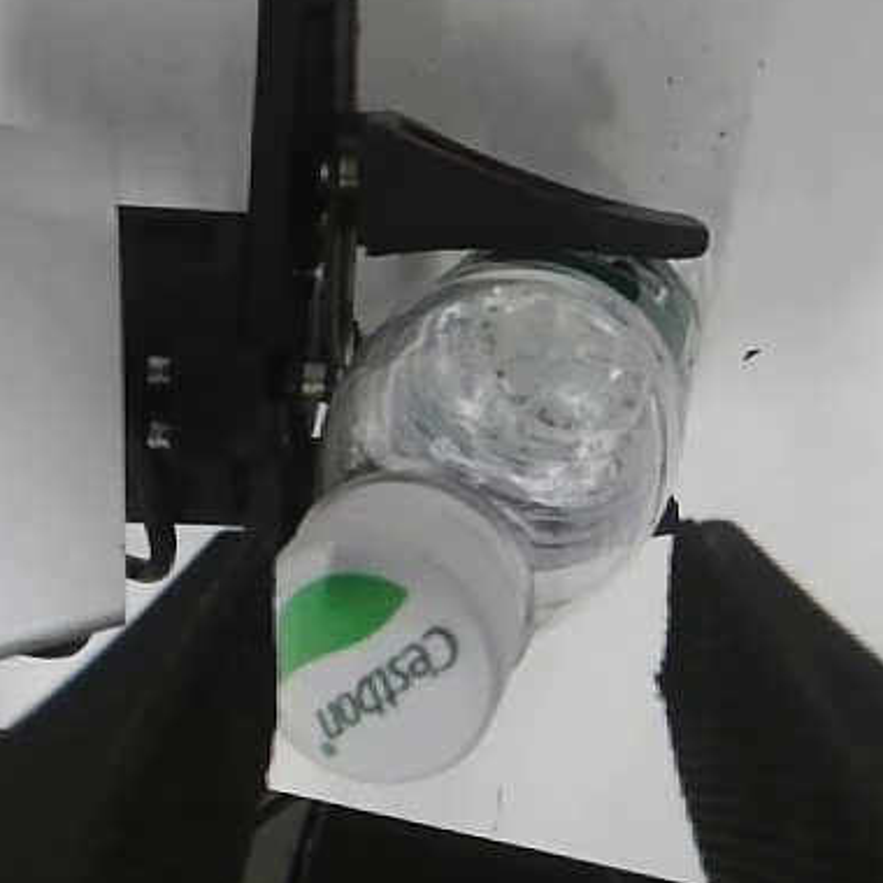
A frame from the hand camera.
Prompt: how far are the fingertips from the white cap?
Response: about 0.9 cm

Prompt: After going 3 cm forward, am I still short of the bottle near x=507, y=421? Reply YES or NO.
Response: YES

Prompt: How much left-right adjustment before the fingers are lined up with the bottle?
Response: 0.7 cm right

